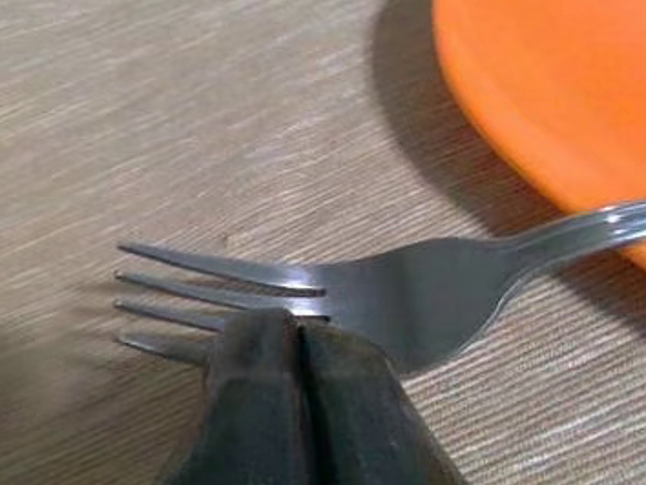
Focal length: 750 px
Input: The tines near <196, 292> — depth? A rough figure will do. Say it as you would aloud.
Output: Fourteen centimetres
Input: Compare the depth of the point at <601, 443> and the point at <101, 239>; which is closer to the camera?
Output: The point at <601, 443>
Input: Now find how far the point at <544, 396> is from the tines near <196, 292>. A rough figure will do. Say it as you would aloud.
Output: Seven centimetres
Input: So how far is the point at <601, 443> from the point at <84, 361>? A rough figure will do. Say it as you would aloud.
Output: Nine centimetres
